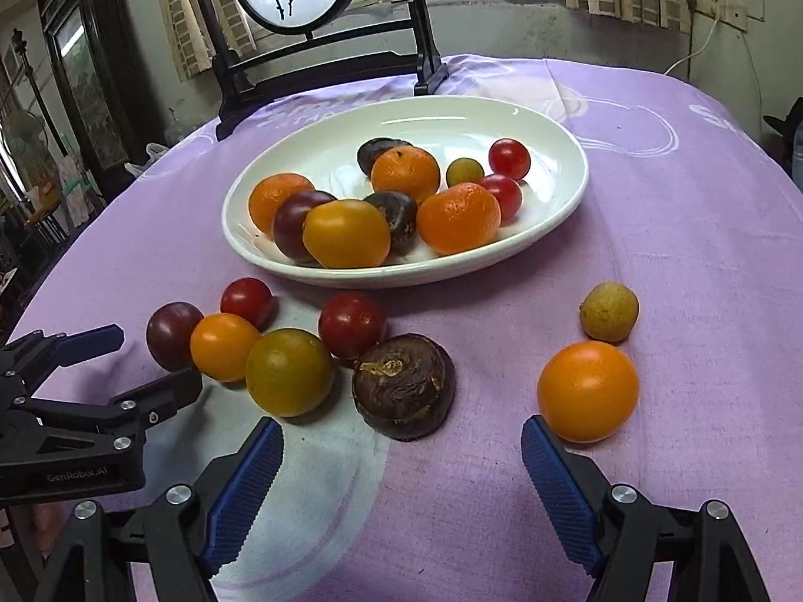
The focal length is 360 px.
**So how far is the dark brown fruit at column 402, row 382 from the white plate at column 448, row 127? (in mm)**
256

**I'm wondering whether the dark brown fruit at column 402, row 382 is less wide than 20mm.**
No.

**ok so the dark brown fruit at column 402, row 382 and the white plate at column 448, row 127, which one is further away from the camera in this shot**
white plate

